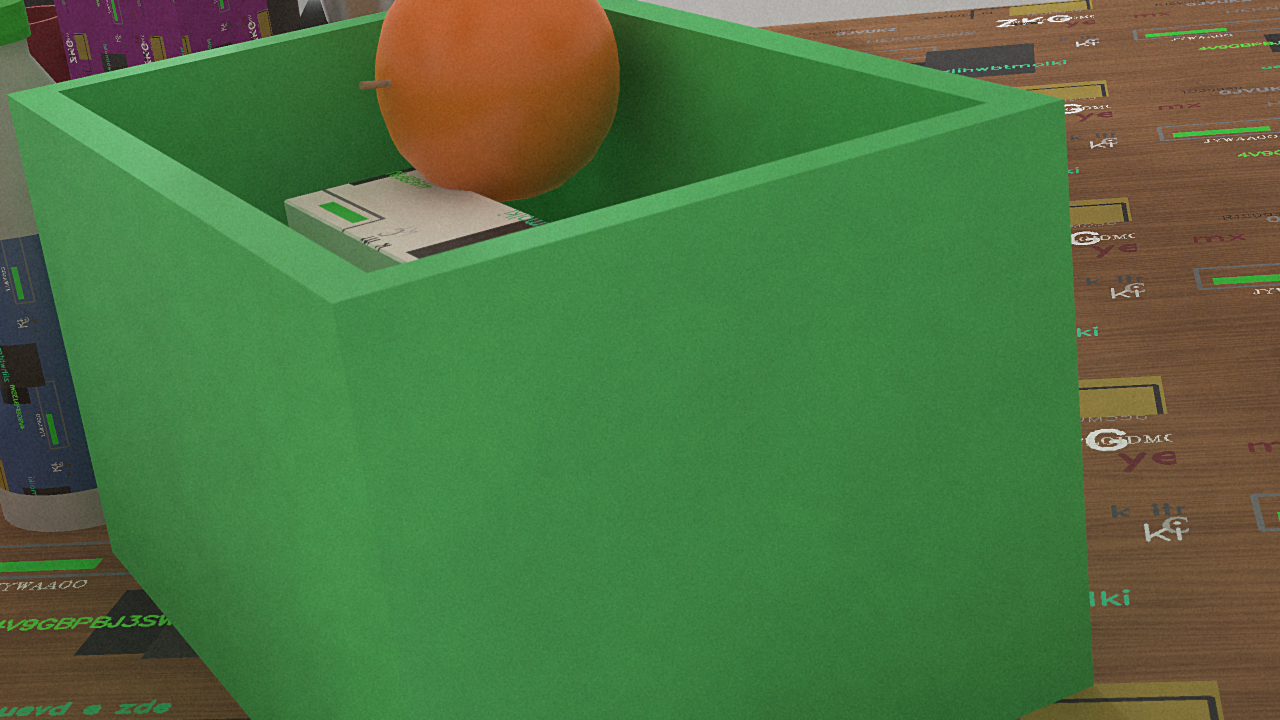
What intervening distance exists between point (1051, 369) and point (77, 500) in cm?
39.1

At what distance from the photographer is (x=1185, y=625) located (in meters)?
0.619

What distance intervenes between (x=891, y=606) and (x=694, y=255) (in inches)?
4.65

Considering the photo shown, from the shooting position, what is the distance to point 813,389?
0.519m

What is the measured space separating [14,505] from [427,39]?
0.862 ft

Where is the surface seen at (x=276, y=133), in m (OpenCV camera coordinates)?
(-0.127, -0.079, 0.737)

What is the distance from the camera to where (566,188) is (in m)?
0.783

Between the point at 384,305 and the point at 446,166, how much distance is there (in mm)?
222

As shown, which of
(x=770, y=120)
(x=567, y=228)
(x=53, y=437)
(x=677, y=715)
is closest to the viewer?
(x=567, y=228)

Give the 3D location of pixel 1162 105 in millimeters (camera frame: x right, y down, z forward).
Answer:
(285, -139, 1149)

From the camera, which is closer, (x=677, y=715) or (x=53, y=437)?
(x=677, y=715)

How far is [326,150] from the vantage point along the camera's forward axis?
2.453 ft

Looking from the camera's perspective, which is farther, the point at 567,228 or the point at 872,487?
the point at 872,487

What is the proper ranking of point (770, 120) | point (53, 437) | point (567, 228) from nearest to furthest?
point (567, 228)
point (770, 120)
point (53, 437)

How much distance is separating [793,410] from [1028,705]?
127mm

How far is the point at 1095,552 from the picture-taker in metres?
0.669

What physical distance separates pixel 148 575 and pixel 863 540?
0.285m

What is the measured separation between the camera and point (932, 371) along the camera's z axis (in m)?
0.536

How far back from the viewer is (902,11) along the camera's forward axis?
4101 mm

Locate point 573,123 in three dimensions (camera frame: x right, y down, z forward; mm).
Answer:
(-21, -75, 667)

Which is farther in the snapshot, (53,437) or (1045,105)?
(53,437)

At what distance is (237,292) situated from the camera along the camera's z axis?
0.515 metres

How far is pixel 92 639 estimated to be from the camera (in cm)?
69.8
